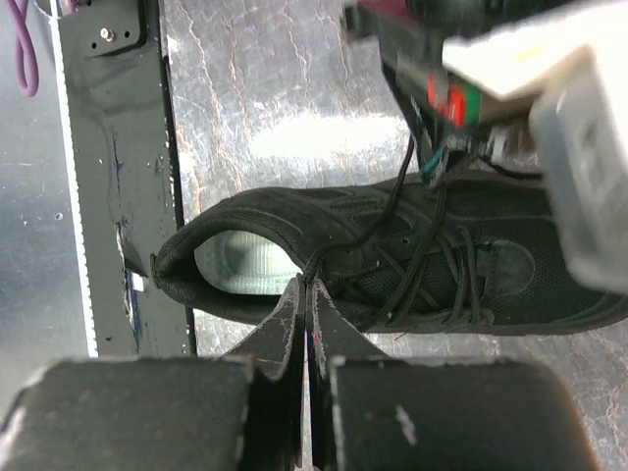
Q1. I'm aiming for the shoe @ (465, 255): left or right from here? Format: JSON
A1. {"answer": "right"}

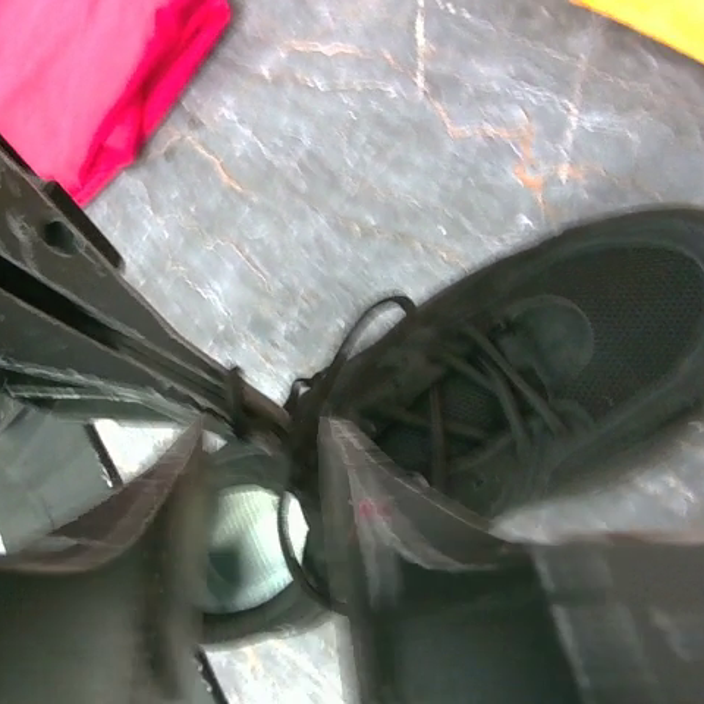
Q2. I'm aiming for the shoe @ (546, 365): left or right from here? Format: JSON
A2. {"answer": "right"}

